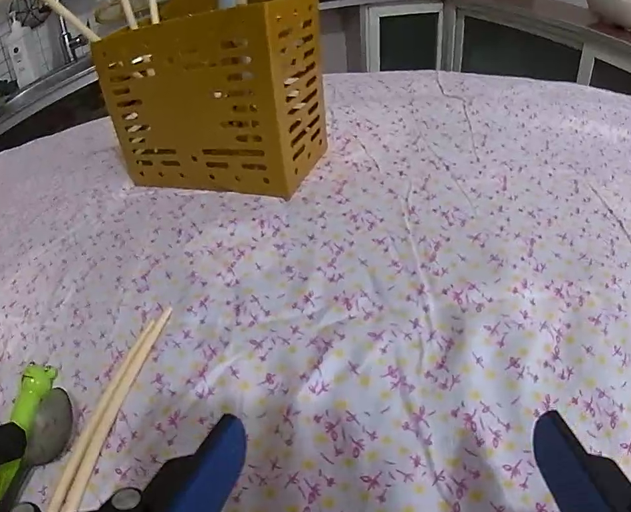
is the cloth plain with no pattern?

No, it's printed with small pink and yellow flowers.

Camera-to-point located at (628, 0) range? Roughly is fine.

28 inches

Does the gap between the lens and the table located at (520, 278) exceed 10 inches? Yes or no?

no

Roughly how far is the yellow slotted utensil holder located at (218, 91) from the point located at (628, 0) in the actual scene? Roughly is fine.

47 inches

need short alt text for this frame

A robot gripper over a floral cloth with a slotted basket, wooden sticks and a spoon on it.

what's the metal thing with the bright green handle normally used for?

Scooping and eating food

